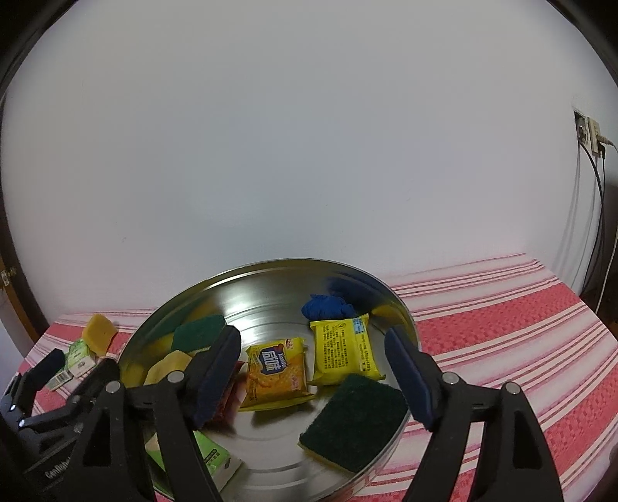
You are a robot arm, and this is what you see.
* **range to point <297, 468>:** 12.7 centimetres
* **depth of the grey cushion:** Can't see any grey cushion
* **depth to the crumpled blue cloth:** 25.5 centimetres
* **camera depth of the plain white wall at <309, 155>:** 25.9 centimetres
* **the red-and-white striped cloth at <502, 309> distance from lens:** 22.4 centimetres
